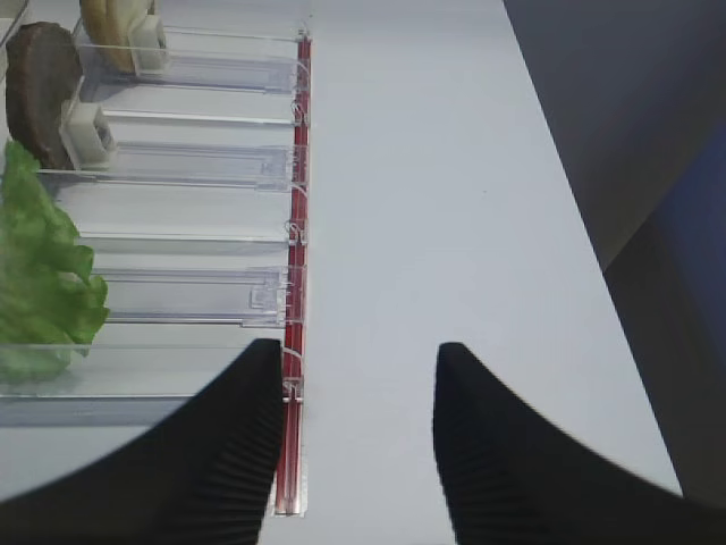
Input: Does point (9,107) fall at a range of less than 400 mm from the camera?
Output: yep
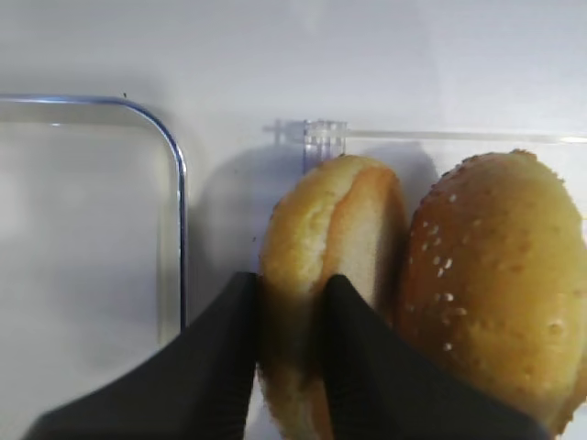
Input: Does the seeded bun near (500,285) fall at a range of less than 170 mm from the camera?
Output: yep
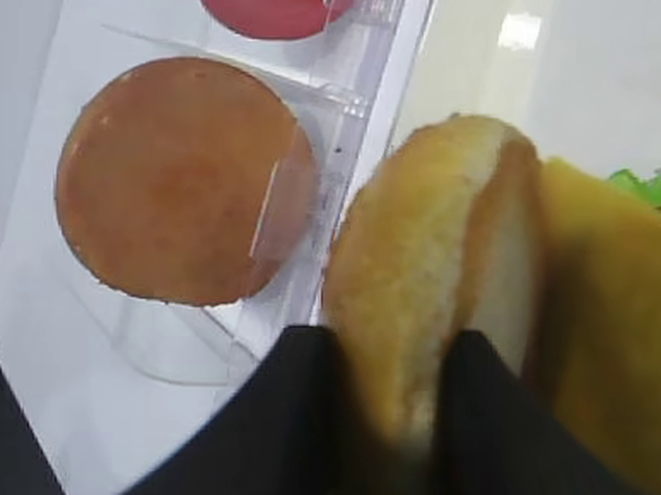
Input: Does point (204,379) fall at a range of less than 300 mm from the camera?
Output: nope
